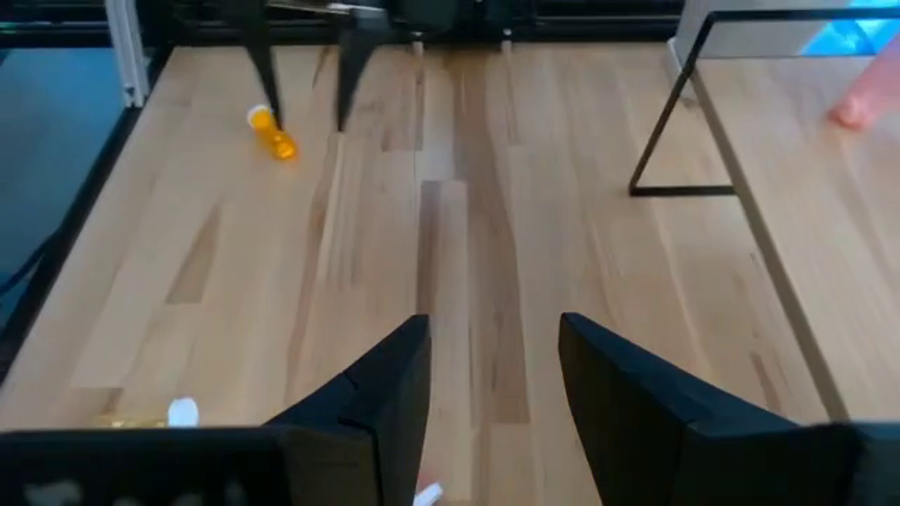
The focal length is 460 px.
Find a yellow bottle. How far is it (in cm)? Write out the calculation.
Pixel: (276, 139)
Endpoints: (252, 108), (291, 158)
Size in pixels = √((291 − 252)² + (158 − 108)²) = 63 px
True size ≈ 6.4 cm
Depth = focal length × true size / size in pixels = 460 × 6.4 / 63 = 46.7 cm
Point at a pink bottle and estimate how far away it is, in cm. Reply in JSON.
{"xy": [869, 99], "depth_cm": 27.0}
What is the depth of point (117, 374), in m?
0.349
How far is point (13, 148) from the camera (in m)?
0.469
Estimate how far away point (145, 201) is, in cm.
43.5
